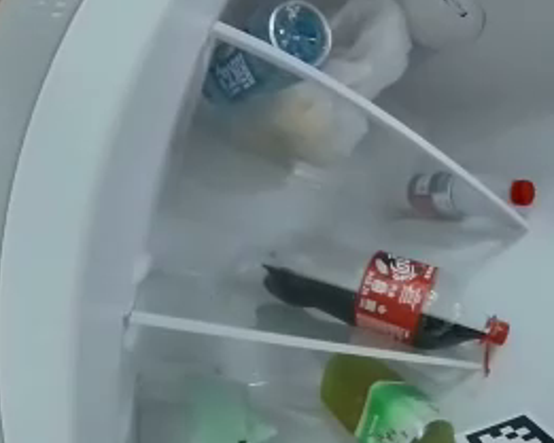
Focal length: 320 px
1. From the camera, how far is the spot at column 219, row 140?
511 mm
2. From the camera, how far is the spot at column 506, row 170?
413 mm
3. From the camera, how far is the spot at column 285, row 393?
497 mm
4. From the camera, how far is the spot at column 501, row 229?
386 mm
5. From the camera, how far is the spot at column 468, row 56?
407 mm
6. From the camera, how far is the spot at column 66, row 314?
74 mm
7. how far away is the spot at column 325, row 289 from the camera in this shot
386 mm
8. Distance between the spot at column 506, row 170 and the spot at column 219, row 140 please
423 mm
